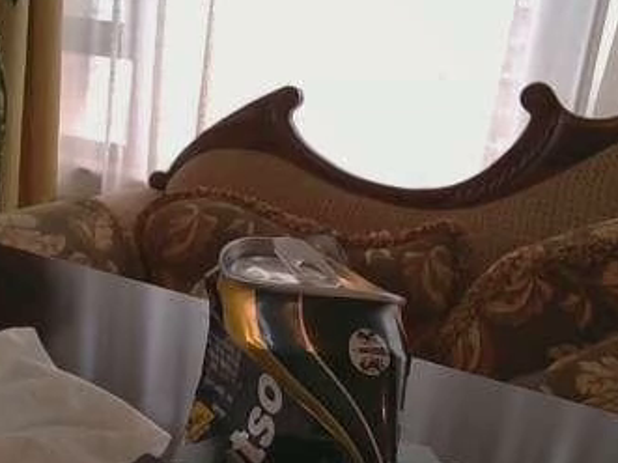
Q1. The spot at (477, 447) — depth (metres)? Leave out the unit.
A1. 0.32

Q2. Determine whether the spot at (363, 243) or the spot at (103, 443) is closer to the camera.
A2. spot at (103, 443)

Q3. Checking: how far is the spot at (540, 25) from the spot at (564, 234) (metres)? Leave out the unit.
A3. 0.92

